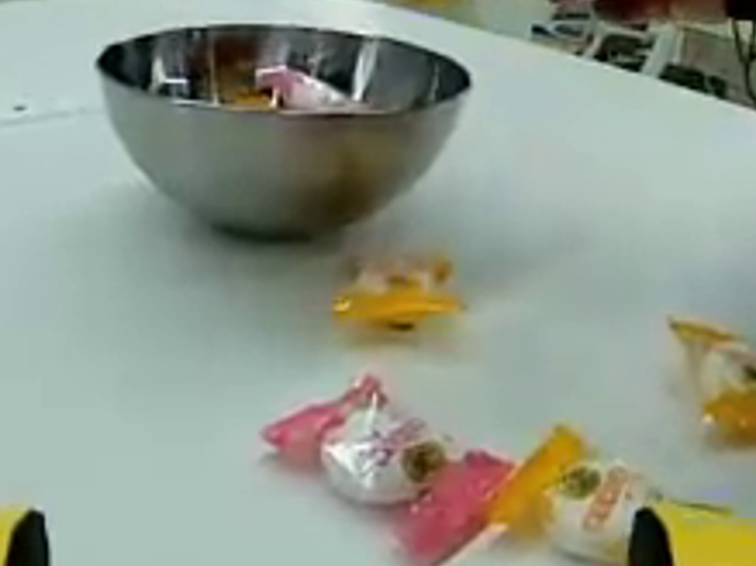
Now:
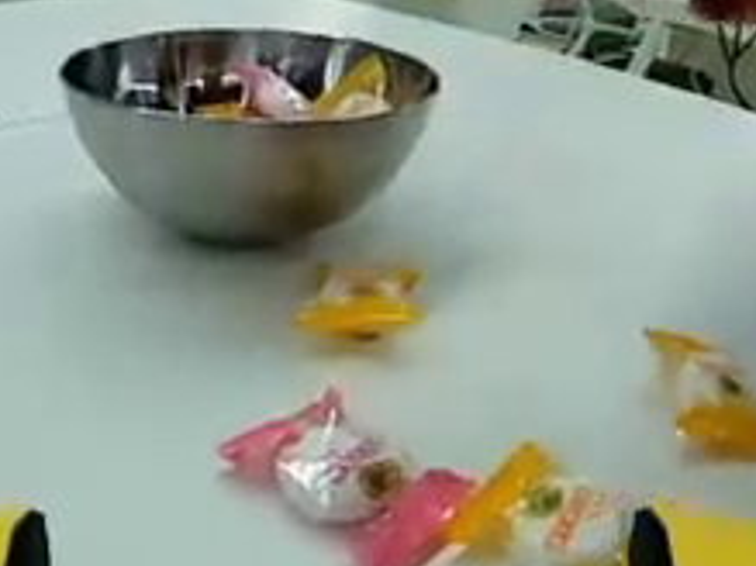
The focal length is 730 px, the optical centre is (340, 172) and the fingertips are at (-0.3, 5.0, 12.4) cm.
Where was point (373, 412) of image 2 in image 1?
[413, 397]
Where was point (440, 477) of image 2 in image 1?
[479, 460]
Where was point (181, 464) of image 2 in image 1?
[218, 451]
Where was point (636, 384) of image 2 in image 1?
[663, 372]
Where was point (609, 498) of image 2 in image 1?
[642, 480]
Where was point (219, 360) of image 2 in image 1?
[254, 350]
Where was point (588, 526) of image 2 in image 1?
[623, 506]
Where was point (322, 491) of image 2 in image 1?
[366, 474]
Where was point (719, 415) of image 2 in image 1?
[743, 403]
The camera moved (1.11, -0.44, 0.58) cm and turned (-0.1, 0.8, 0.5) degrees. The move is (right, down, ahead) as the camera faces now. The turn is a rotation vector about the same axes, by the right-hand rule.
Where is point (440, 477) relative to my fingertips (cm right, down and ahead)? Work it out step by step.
Match in image 1: (479, 460)
Lens distortion: too large to triangulate
Depth by eye ≈ 21.8 cm
Right of the camera ≈ 3.2 cm
Down from the camera ≈ 9.8 cm
From the fingertips = (right, down, depth) - fingertips = (3.2, 9.8, 21.8) - (-0.3, 5.0, 12.4) = (3.5, 4.8, 9.4) cm
Would closing now pinch that exact spot? no
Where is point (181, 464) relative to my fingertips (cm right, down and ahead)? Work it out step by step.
Match in image 1: (218, 451)
Lens distortion: too large to triangulate
Depth by eye ≈ 22.9 cm
Right of the camera ≈ -5.4 cm
Down from the camera ≈ 9.9 cm
From the fingertips = (right, down, depth) - fingertips = (-5.4, 9.9, 22.9) - (-0.3, 5.0, 12.4) = (-5.1, 4.9, 10.5) cm
Would closing now pinch that exact spot? no
